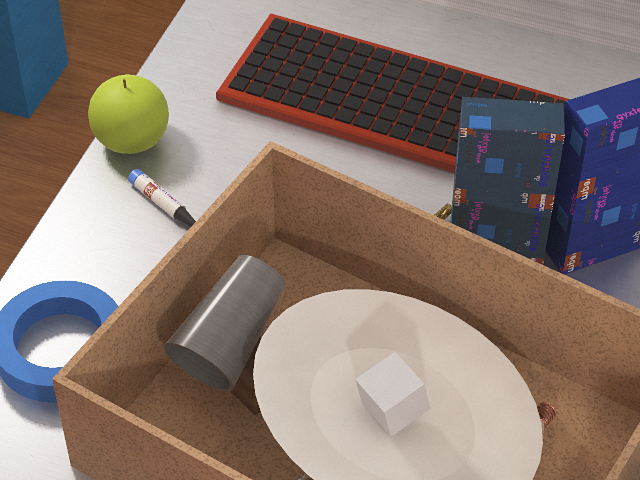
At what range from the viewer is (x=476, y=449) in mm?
1241

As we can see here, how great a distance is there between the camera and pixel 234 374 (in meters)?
1.252

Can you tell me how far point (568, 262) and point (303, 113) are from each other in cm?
30.6

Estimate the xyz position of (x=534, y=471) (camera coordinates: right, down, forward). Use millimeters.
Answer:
(167, 180, 1220)

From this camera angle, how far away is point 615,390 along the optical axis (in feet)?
4.299

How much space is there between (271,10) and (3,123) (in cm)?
118.5

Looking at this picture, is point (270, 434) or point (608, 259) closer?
point (270, 434)

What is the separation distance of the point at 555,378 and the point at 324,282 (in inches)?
8.77

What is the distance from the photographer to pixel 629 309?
123.6 cm

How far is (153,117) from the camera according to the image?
4.833 ft

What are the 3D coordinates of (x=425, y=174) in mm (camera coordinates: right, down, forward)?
(101, -62, 1497)

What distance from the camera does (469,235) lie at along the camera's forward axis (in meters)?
1.286

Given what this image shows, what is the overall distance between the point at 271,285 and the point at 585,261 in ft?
1.015

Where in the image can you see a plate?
(334, 419)

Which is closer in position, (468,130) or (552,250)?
(468,130)

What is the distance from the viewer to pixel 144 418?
1308 mm

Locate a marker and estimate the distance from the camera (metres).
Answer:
[160,197], 1.457 metres

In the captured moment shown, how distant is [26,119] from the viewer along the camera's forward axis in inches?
107.64
